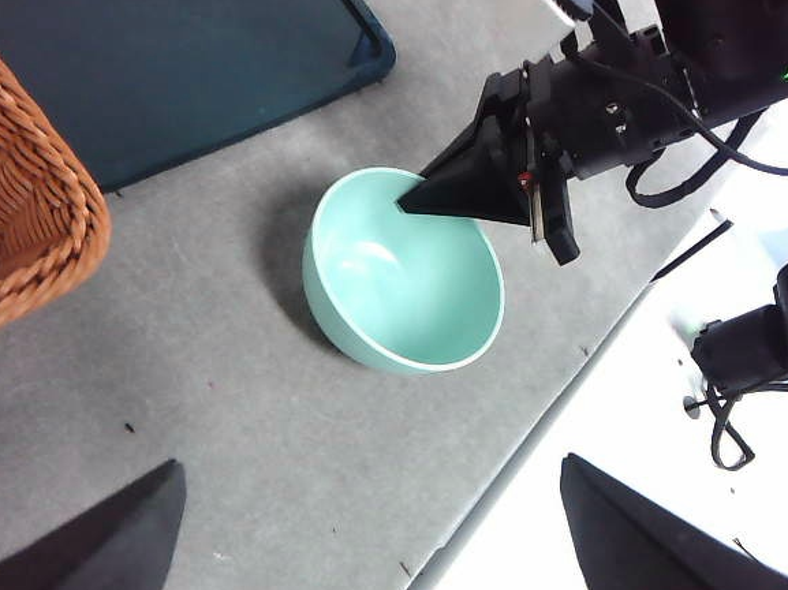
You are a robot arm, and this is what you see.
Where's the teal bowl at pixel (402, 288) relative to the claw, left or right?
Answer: right
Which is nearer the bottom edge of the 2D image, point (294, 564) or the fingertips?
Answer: point (294, 564)
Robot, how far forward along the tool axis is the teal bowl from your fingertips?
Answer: 26.2 cm
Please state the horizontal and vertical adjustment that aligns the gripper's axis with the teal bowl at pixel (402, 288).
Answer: right: 1.6 cm and down: 4.3 cm
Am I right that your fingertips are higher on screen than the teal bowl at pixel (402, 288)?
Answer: no
